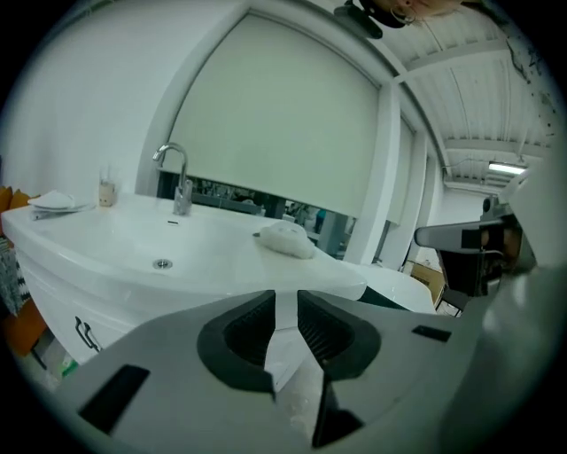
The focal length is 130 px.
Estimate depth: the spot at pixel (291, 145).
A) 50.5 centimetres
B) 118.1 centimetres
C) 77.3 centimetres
C
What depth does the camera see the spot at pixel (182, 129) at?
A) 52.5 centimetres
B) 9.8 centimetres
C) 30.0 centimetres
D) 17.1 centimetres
A
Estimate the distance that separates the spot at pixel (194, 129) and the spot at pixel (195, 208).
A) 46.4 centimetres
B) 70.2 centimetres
A
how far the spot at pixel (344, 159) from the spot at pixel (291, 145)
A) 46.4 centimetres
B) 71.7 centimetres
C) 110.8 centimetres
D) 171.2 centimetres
A
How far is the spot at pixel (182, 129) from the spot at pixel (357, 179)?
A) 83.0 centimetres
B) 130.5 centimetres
B
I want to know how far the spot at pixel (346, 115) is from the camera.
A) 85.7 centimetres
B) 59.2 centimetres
A
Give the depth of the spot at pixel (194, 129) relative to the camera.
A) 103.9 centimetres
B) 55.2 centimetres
B
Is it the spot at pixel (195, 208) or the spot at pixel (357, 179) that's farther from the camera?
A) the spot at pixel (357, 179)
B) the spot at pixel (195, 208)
A
